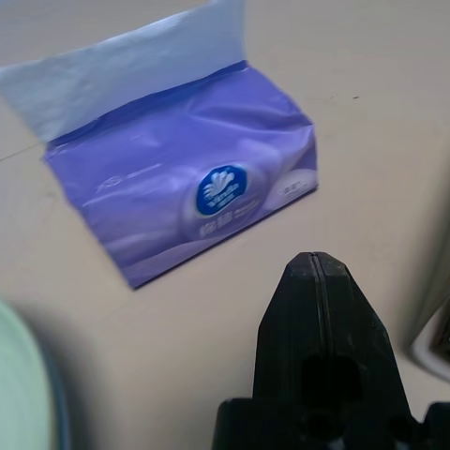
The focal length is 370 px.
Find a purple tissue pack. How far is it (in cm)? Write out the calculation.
Location: (193, 187)
Edge pixels: (113, 37), (224, 238)
Size in the image = √((224 - 113)² + (238 - 37)²) = 230 px
Physical size ≈ 9.9 cm
Distance from the camera = focal length × physical size / size in the image = 370 × 9.9 / 230 = 15.9 cm
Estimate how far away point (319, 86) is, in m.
0.30
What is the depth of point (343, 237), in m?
0.19
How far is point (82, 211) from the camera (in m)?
0.14
